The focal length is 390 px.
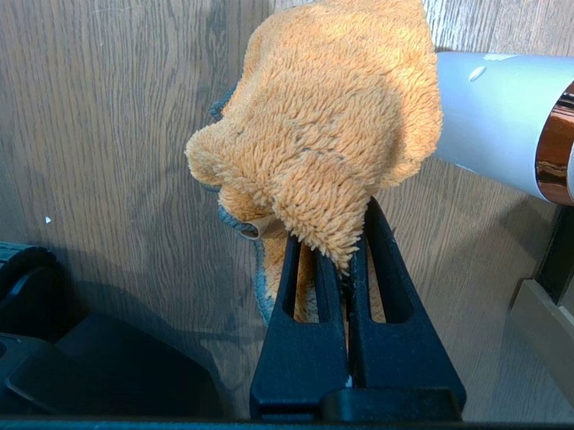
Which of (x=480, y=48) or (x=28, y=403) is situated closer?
(x=28, y=403)

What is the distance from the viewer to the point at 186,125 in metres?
0.406

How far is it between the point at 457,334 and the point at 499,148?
0.373 metres

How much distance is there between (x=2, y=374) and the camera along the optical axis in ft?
0.954

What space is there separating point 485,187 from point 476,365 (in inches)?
10.55

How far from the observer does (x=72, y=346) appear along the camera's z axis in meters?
0.396

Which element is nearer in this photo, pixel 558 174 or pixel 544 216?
pixel 558 174

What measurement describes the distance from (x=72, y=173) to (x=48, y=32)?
14.4 cm

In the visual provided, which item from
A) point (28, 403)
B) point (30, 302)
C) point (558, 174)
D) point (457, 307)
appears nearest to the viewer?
point (558, 174)

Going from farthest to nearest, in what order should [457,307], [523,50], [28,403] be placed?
[457,307]
[523,50]
[28,403]

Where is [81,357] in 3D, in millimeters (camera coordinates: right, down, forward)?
(-205, 142, 385)

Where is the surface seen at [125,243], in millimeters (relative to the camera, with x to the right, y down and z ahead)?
(-195, 34, 468)

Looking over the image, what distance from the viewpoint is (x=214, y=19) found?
1.192 ft

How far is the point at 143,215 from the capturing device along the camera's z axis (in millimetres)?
452

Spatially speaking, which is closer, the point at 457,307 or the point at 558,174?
the point at 558,174

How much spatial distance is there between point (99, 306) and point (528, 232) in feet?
1.786

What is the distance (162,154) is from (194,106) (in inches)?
2.56

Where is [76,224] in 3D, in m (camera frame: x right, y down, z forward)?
(-0.251, 0.011, 0.463)

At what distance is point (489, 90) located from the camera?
208mm

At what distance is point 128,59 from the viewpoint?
1.256 feet

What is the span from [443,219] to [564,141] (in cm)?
27.2

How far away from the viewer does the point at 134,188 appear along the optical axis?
0.438 meters

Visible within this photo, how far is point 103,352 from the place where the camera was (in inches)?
15.96
